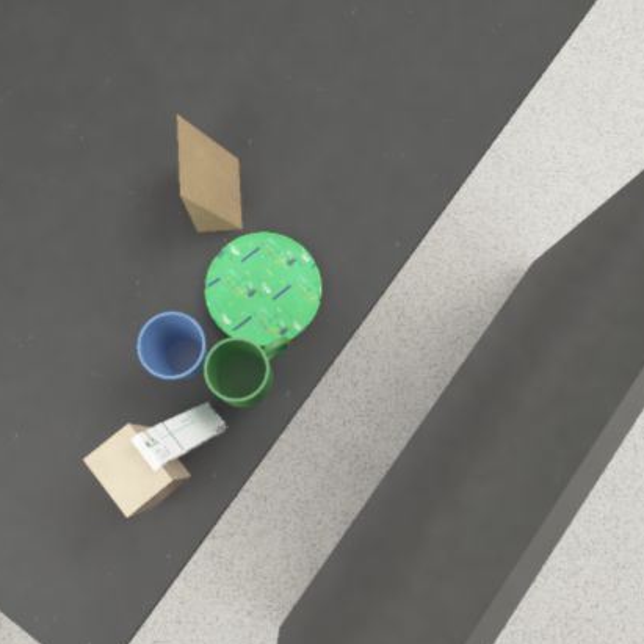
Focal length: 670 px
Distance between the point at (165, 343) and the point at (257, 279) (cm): 15.0
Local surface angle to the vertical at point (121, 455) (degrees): 90
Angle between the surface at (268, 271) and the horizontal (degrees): 0
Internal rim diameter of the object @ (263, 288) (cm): 15.0
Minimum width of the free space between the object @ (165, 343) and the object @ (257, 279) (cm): 3.1
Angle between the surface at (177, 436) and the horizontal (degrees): 63
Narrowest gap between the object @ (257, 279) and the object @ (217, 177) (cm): 1.6
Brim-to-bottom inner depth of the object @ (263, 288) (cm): 0.8
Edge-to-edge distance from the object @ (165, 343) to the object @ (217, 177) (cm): 13.5
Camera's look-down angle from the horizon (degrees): 79
